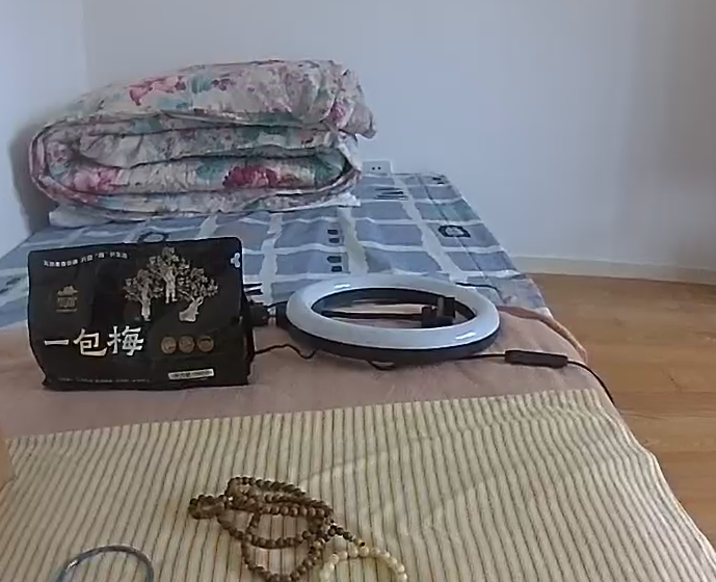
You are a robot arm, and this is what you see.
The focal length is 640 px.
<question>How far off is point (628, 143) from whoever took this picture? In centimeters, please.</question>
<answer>Approx. 182.9 cm.</answer>
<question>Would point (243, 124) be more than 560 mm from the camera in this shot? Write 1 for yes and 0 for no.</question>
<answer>1</answer>
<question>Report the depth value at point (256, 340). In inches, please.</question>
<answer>Approx. 29.1 in.</answer>
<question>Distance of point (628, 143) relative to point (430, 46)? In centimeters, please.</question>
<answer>Approx. 66.5 cm.</answer>
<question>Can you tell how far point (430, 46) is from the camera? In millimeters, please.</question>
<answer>Approx. 1723 mm.</answer>
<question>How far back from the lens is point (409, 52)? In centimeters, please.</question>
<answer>Approx. 172.9 cm.</answer>
